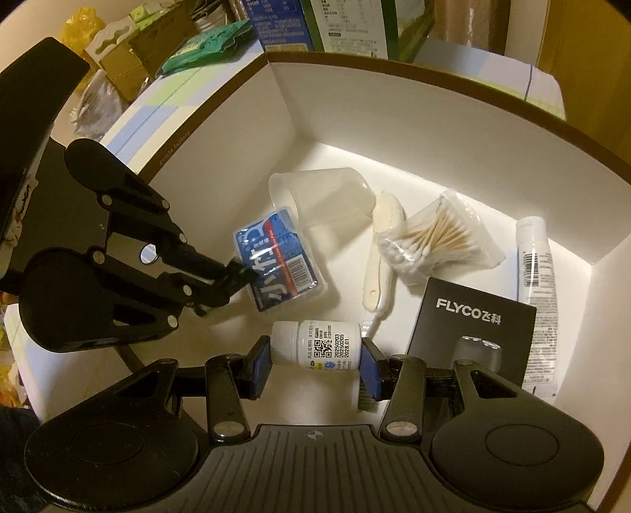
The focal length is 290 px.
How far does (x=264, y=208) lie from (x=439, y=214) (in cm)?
16.4

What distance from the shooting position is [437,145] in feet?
0.670

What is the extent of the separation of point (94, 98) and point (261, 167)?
3.798 feet

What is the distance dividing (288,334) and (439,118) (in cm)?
18.1

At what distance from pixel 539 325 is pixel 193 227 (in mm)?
294

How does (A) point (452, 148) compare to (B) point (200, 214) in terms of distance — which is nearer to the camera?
(A) point (452, 148)

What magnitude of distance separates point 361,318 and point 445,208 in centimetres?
10.7

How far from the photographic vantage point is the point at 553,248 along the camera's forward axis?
194mm

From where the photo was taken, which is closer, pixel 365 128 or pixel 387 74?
pixel 387 74

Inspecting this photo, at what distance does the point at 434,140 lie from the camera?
202mm

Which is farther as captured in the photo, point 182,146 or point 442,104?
point 182,146

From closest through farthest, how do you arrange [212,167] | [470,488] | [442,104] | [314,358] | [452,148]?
[470,488] → [314,358] → [442,104] → [452,148] → [212,167]

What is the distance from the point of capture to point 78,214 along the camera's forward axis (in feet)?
0.309

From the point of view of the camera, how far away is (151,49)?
0.803m

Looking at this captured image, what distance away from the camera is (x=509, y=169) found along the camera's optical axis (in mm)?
174

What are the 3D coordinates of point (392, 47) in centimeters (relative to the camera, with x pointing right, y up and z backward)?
(9.9, 27.7, -27.4)

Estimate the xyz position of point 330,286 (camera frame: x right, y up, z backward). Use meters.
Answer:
(0.015, -0.010, -0.237)

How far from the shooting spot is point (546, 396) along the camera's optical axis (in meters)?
0.159

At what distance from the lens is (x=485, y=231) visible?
0.212 m

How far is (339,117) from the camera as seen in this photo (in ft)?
0.796

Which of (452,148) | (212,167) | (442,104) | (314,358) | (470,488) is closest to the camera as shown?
(470,488)

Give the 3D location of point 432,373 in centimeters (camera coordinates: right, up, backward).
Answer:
(3.8, -3.2, -8.5)

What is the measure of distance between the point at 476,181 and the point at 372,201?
93 mm
